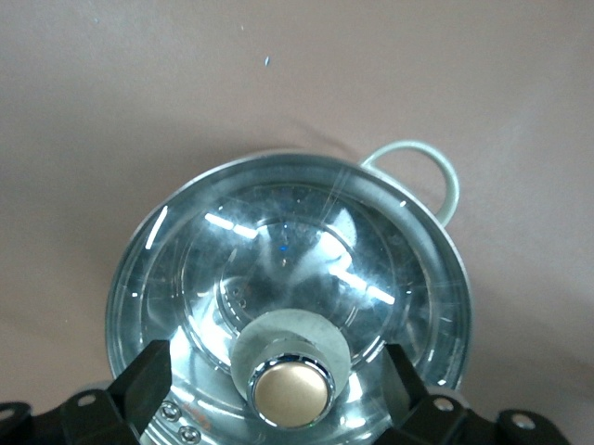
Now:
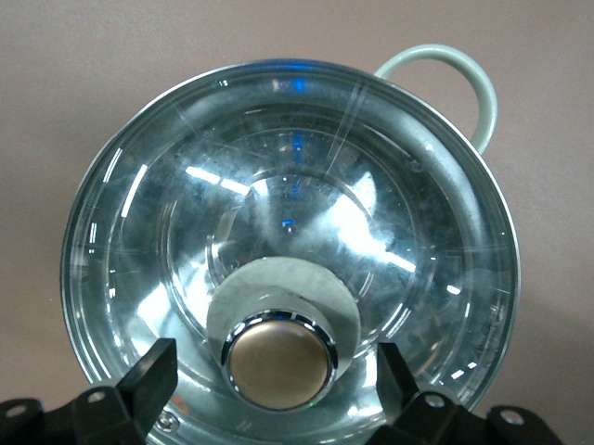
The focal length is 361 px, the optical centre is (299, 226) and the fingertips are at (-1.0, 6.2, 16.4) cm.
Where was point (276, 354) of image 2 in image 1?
[289, 387]
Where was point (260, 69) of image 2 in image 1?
[272, 159]
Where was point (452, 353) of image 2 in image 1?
[425, 372]
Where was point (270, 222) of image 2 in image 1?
[272, 262]
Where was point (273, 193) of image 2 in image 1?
[275, 237]
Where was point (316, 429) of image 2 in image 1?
[314, 440]
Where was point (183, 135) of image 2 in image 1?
[210, 201]
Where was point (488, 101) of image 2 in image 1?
[453, 185]
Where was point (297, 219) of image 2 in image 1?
[295, 259]
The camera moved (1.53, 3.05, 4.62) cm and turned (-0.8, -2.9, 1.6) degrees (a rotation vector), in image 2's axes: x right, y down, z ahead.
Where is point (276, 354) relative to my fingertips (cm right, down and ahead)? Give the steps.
In image 1: (289, 387)
Lens distortion: small
Corrected for the turn = (289, 387) rotated by (0.8, 2.9, -1.6) degrees = (312, 381)
Parallax in x = 312 - 276 = 36 px
Pixels from centre = 312 - 299 = 13 px
Depth = (focal length * move right - pixels from centre * move ahead) / parallax = (361 * 1.53 - 13 * 4.62) / 36 = (552.33 - 60.06) / 36 = 492.27 / 36 = 13.7 cm
Right of the camera = (x - centre x) * depth / focal length = (276 - 299) * 13.7 / 361 = -0.9 cm
Down from the camera = (y - centre y) * depth / focal length = (354 - 226) * 13.7 / 361 = 4.9 cm
Offset = (right, down, depth) - fingertips = (-0.9, 4.9, 13.7) - (-1.0, 6.2, 16.4) = (0.1, -1.3, -2.7) cm
Is that point where the fingertips would close? maybe
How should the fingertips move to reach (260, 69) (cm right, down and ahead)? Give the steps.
In image 1: (272, 159)
Lens distortion: small
Corrected for the turn = (272, 159) rotated by (0.8, 2.9, -1.6) degrees = (288, 154)
Parallax in y = 154 - 69 = 85 px
Pixels from centre = 154 - 226 = -72 px
Depth = (focal length * move down - pixels from centre * move ahead) / parallax = (361 * 3.05 - (-72) * 4.62) / 85 = (1101.05 - (-332.64)) / 85 = 1433.69 / 85 = 16.9 cm
Right of the camera = (x - centre x) * depth / focal length = (260 - 299) * 16.9 / 361 = -1.8 cm
Down from the camera = (y - centre y) * depth / focal length = (69 - 226) * 16.9 / 361 = -7.3 cm
Offset = (right, down, depth) - fingertips = (-1.8, -7.3, 16.9) - (-1.0, 6.2, 16.4) = (-0.8, -13.5, 0.5) cm
Is that point where the fingertips would close? no
